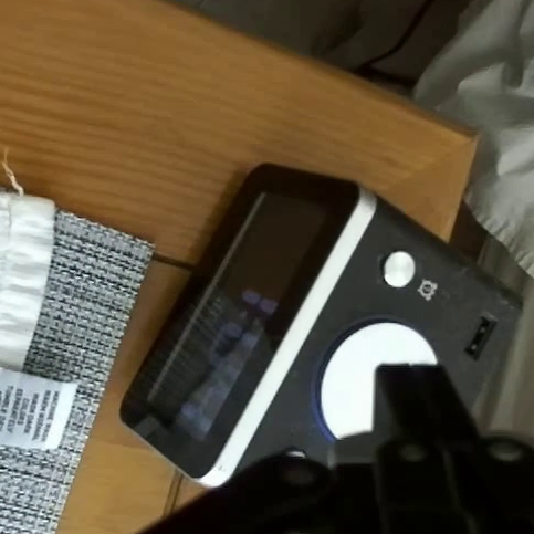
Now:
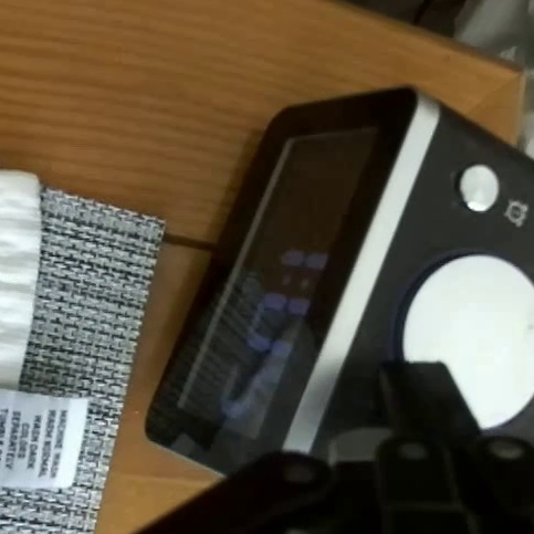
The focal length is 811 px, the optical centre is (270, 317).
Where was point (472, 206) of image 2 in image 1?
[392, 282]
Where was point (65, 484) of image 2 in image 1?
[52, 447]
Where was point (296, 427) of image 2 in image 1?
[235, 438]
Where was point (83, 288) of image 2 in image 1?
[82, 292]
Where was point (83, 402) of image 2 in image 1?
[73, 386]
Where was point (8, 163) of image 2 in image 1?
[31, 189]
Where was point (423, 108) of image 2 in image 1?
[364, 202]
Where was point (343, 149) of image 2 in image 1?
[299, 221]
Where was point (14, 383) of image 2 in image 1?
[20, 365]
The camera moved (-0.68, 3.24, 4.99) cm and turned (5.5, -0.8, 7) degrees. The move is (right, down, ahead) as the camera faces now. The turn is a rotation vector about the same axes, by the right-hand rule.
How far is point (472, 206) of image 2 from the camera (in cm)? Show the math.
Same point in image 1: (392, 282)
Lens distortion: small
With the camera's turn undone = (392, 282) rotated by (-5.5, 0.8, -7) degrees = (403, 344)
Disparity in y = 344 - 206 = 138 px
Pixels from centre = 344 - 317 = 27 px
Depth = (focal length · move down - pixels from centre · move ahead) / disparity = (811 · 3.24 - 27 · 4.99) / 138 = (2627.64 - 134.73) / 138 = 2492.91 / 138 = 18.1 cm
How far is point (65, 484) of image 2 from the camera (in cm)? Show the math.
Same point in image 1: (52, 447)
Lens distortion: small
With the camera's turn undone = (52, 447) rotated by (-5.5, 0.8, -7) degrees = (82, 553)
Disparity in y = 553 - 484 = 69 px
Pixels from centre = 553 - 317 = 236 px
Depth = (focal length · move down - pixels from centre · move ahead) / disparity = (811 · 3.24 - 236 · 4.99) / 69 = (2627.64 - 1177.64) / 69 = 1450 / 69 = 21.0 cm
